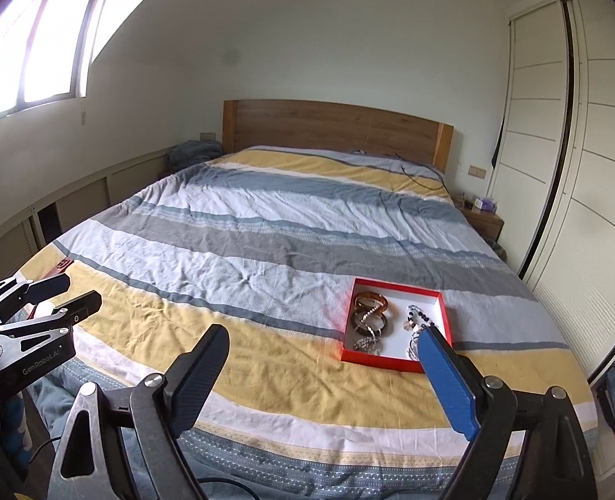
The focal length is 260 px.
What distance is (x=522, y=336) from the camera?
436 mm

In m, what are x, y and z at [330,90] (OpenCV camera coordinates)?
(0.162, -1.243, 1.733)

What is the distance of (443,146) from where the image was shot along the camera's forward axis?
169.4 cm

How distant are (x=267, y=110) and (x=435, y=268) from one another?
179.0cm

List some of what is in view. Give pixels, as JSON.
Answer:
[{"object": "beaded bracelet", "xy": [418, 317]}, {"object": "red tray", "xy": [351, 319]}, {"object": "amber bangle", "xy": [371, 300]}]

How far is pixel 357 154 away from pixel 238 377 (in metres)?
1.68

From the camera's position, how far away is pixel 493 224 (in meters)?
1.58

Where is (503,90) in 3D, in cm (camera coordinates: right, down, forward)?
(162.0, -138.2, 138.3)

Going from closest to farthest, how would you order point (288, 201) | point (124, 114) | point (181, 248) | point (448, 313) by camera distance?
1. point (448, 313)
2. point (181, 248)
3. point (288, 201)
4. point (124, 114)

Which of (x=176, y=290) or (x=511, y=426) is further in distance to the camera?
(x=176, y=290)

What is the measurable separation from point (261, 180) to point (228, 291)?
3.043 feet

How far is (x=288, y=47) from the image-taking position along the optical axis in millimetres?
1606

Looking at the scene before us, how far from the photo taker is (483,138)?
164.1 cm

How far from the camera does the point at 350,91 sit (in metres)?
1.71

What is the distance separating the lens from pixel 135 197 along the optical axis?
0.97m

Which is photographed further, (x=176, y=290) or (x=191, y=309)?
(x=176, y=290)

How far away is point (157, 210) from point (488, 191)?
239.2cm

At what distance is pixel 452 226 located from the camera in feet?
3.40
